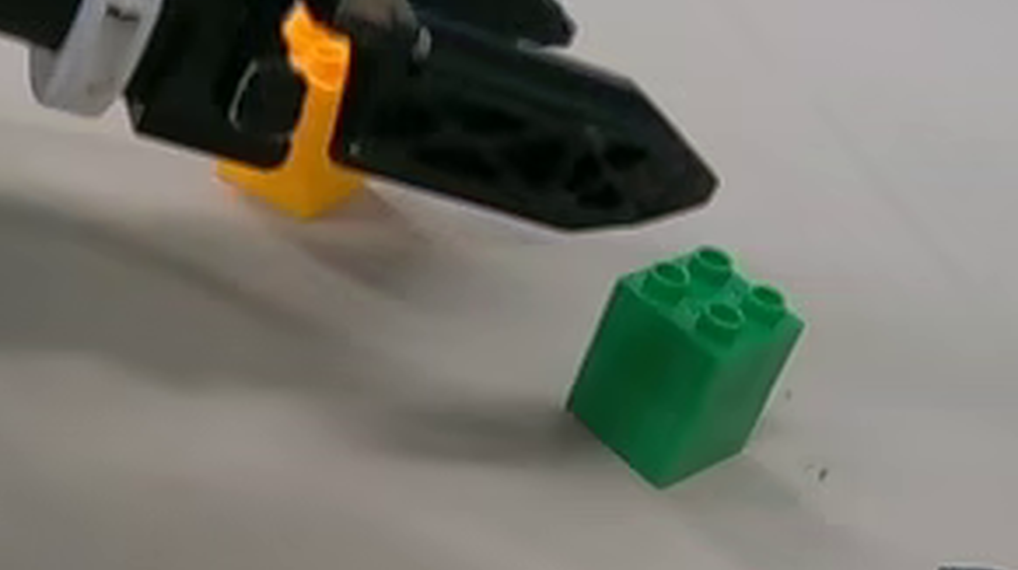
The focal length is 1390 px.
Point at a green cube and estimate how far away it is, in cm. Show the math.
Position in the image: (694, 337)
Edges: (634, 462), (730, 260)
Span in the image = √((730 - 634)² + (462 - 260)²) = 224 px
Physical span ≈ 4.7 cm
Depth = focal length × physical span / span in the image = 1390 × 4.7 / 224 = 29.2 cm
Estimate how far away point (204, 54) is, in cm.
25.5
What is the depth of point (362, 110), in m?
0.251
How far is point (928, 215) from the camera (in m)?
0.426
